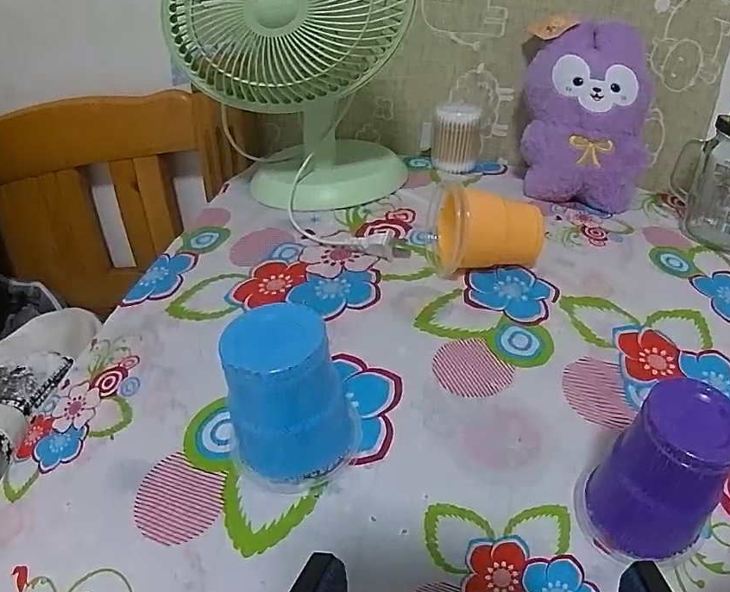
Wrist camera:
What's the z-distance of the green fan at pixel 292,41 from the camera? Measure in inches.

About 16.2in from the camera.

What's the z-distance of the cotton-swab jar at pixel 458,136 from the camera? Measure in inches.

About 23.5in from the camera.

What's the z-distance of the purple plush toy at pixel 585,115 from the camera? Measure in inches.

About 19.6in from the camera.

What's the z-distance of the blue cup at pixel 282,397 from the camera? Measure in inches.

About 9.5in from the camera.

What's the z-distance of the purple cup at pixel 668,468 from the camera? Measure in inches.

About 7.4in from the camera.

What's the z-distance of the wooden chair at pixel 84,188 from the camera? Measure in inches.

About 30.2in from the camera.

